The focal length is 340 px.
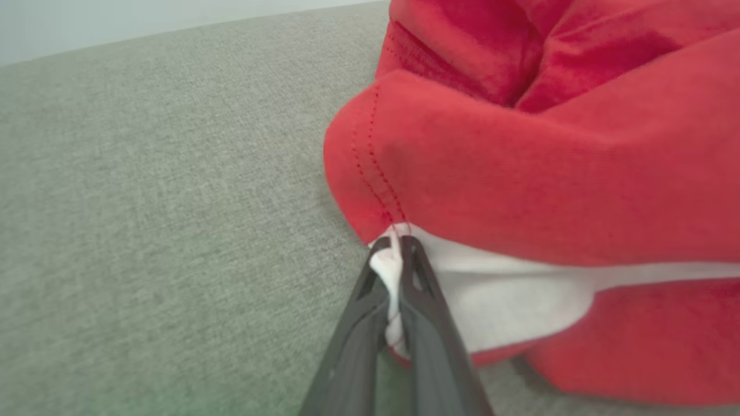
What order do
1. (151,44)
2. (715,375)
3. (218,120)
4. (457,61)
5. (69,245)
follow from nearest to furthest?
(715,375)
(69,245)
(457,61)
(218,120)
(151,44)

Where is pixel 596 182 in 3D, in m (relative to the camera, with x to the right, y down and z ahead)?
(0.051, -0.006, 0.074)

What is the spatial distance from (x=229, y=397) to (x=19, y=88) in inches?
7.79

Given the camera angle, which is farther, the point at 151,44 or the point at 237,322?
the point at 151,44

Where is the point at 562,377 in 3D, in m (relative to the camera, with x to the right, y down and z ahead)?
(0.051, 0.045, 0.082)

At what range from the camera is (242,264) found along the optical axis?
10.6 cm

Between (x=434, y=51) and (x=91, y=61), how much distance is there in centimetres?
19.0

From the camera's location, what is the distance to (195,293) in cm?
9.8

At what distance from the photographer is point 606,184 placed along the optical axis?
0.074m

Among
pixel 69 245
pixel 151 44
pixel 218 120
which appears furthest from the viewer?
pixel 151 44

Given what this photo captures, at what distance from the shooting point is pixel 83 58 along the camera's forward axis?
0.201 m

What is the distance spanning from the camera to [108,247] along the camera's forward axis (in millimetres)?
107

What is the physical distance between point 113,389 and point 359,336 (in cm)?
6.2

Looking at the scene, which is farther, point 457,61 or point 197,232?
point 457,61

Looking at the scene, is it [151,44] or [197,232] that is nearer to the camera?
[197,232]

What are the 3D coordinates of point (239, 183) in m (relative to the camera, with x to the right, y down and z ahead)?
(-0.048, -0.009, 0.130)

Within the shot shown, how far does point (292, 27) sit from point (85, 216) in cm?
18.5

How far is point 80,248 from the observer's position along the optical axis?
0.106 metres

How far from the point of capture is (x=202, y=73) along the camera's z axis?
0.188 m

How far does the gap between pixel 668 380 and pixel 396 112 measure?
3.97 inches

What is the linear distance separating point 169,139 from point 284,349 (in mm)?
105

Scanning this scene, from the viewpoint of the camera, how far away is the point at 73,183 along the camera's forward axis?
0.125 m

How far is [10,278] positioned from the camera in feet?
0.320
